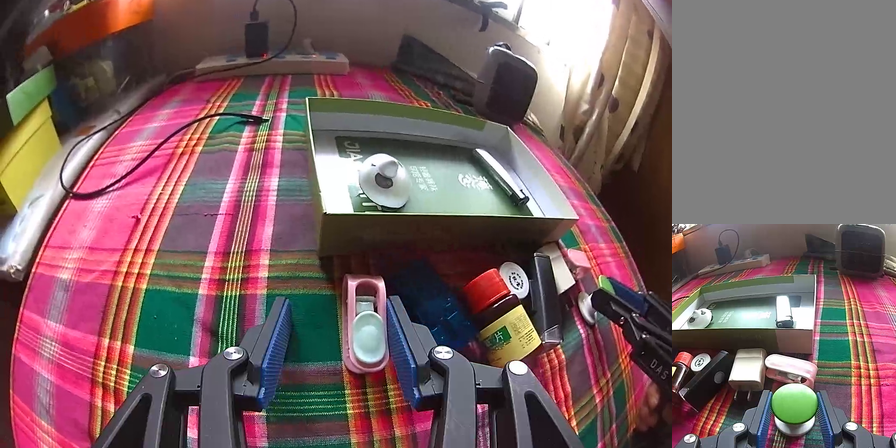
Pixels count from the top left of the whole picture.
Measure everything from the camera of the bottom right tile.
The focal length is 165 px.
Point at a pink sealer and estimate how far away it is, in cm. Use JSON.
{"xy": [791, 371], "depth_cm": 14.3}
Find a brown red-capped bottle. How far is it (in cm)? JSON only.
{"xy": [674, 376], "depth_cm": 14.0}
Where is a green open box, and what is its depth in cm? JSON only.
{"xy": [740, 337], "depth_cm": 18.0}
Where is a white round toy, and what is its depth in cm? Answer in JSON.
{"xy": [700, 318], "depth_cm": 23.0}
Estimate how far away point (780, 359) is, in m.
0.151
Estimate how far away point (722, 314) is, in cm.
26.2
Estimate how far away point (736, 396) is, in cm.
15.3
